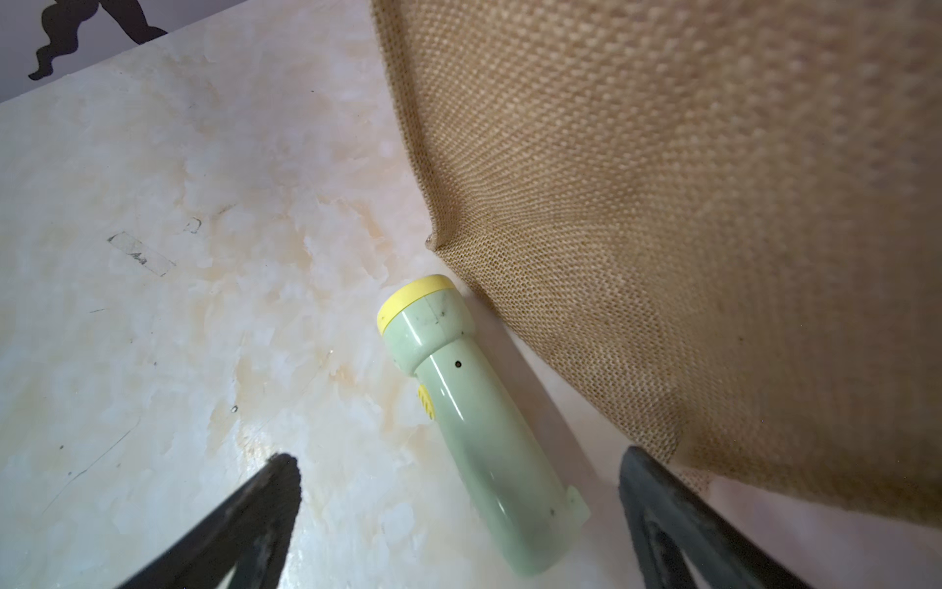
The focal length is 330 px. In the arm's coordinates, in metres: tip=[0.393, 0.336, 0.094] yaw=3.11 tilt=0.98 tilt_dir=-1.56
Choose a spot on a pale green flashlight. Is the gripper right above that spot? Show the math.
Pale green flashlight: at (474, 418)
Going straight down, the gripper lands at: (468, 475)
Offset right in the image ≈ 0.002 m
Offset up in the image ≈ 0.020 m
Image right, in the arm's axes = (cos(yaw), sin(yaw)) = (cos(3.11), sin(3.11)) = (-1.000, 0.032)
Image up, in the arm's axes = (-sin(yaw), cos(yaw)) = (-0.032, -1.000)
Move = offset right × image right + offset up × image up = 0.002 × (-1.000, 0.032) + 0.020 × (-0.032, -1.000) = (-0.003, -0.020) m
Goal = tip + move = (0.393, 0.336) + (-0.003, -0.020) = (0.390, 0.316) m
Length of the move = √((-0.003)² + (-0.020)²) = 0.02022 m
Lined up (within 0.02 m)? 0.02022 ≥ 0.02, so no
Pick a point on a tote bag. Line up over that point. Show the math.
Tote bag: at (663, 204)
Going straight down, the gripper lands at: (468, 475)
Offset right in the image ≈ 0.053 m
Offset up in the image ≈ 0.054 m
Image right, in the arm's axes = (cos(yaw), sin(yaw)) = (cos(3.11), sin(3.11)) = (-1.000, 0.032)
Image up, in the arm's axes = (-sin(yaw), cos(yaw)) = (-0.032, -1.000)
Move = offset right × image right + offset up × image up = 0.053 × (-1.000, 0.032) + 0.054 × (-0.032, -1.000) = (-0.055, -0.052) m
Goal = tip + move = (0.393, 0.336) + (-0.055, -0.052) = (0.338, 0.284) m
Length of the move = √((-0.055)² + (-0.052)²) = 0.076 m
Lined up already (within 0.02 m)? 0.076 ≥ 0.02, so no
